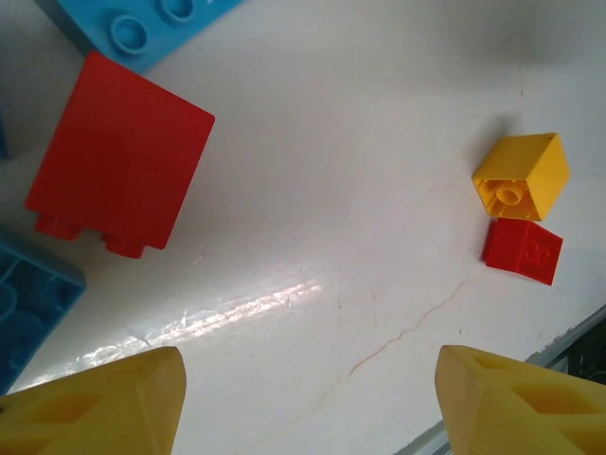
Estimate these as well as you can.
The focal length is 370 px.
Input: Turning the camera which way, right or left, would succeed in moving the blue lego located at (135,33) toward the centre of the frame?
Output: left
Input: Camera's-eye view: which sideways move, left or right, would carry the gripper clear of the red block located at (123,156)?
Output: right
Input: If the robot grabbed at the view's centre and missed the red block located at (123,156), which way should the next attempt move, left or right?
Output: left
